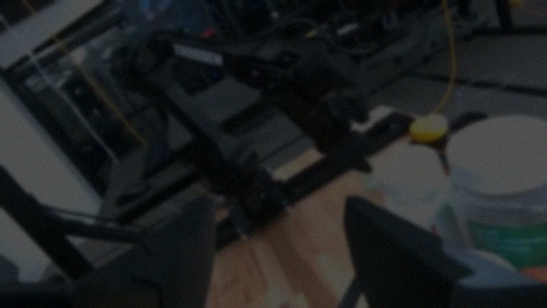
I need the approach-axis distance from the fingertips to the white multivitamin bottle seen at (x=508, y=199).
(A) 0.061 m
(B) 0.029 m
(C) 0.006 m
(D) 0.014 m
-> (A)
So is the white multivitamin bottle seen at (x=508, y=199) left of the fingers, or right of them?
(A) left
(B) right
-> (B)
